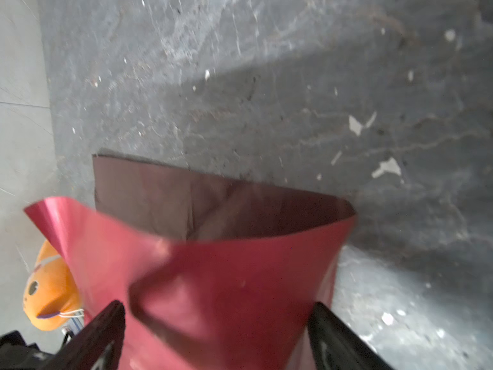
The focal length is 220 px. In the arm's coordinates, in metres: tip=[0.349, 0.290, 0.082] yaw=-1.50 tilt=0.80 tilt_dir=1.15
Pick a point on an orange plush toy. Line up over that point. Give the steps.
Orange plush toy: pixel (52, 300)
Where the gripper would land: (284, 257)
Gap right in the image ≈ -0.378 m
Gap up in the image ≈ -0.161 m
Image right, in the arm's axes = (cos(yaw), sin(yaw)) = (cos(-1.50), sin(-1.50)) = (0.071, -0.997)
Image up, in the arm's axes = (-sin(yaw), cos(yaw)) = (0.997, 0.071)
Move = gap right × image right + gap up × image up = -0.378 × (0.071, -0.997) + (-0.161) × (0.997, 0.071) = (-0.187, 0.365) m
New position = tip + move = (0.349, 0.290) + (-0.187, 0.365) = (0.162, 0.655) m
Length of the move = √((-0.187)² + 0.365²) = 0.410 m
Lined up before the move (within 0.02 m)? 0.410 ≥ 0.02, so no
